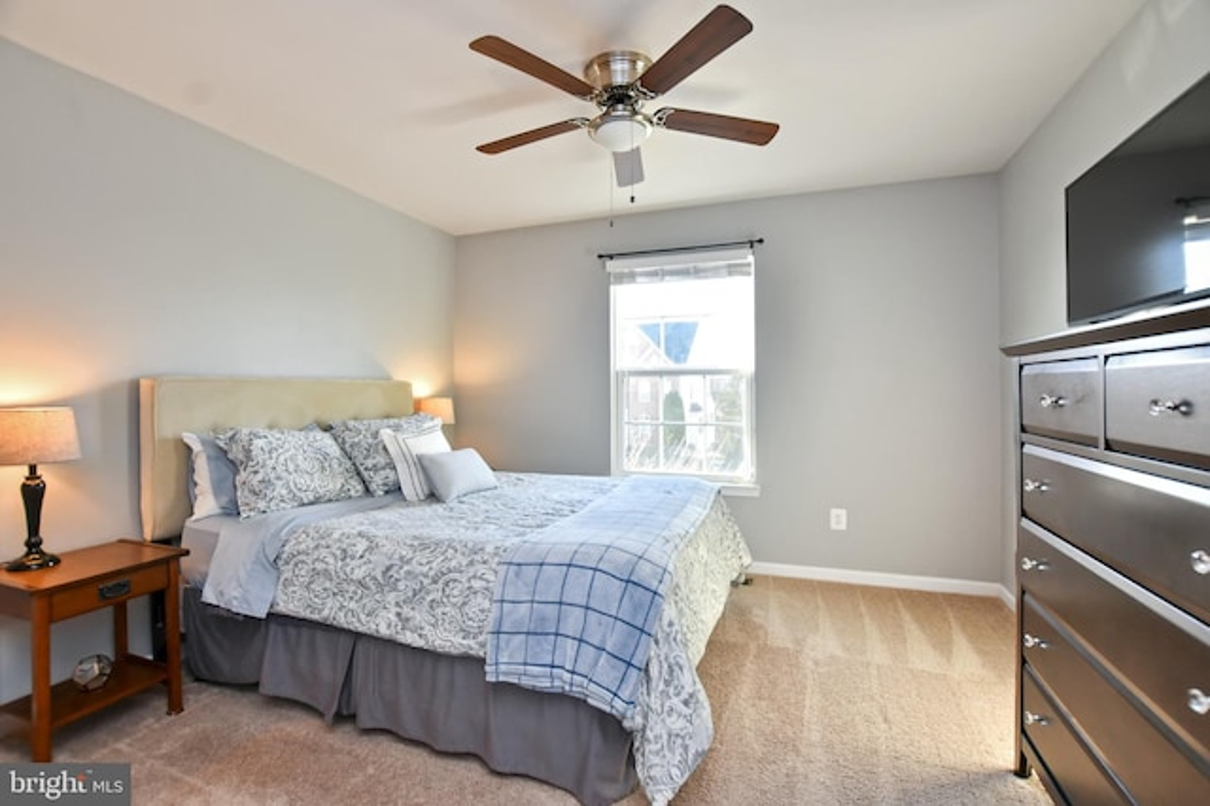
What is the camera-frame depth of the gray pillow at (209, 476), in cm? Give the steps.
Edges: (204, 434), (214, 516)
Physical size across the view ~ 36.5 cm
Size in pixels = sqrt((214 - 204)**2 + (516 - 434)**2) = 83 px
Focal length ~ 560 px
Distance = focal length * physical size / size in pixels = 560 * 36.5 / 83 = 246.3 cm
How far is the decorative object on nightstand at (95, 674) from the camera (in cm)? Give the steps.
Edges: (72, 671), (111, 671)
Physical size across the view ~ 14.4 cm
Size in pixels = 111 - 72 = 39 px
Distance = focal length * physical size / size in pixels = 560 * 14.4 / 39 = 206.8 cm
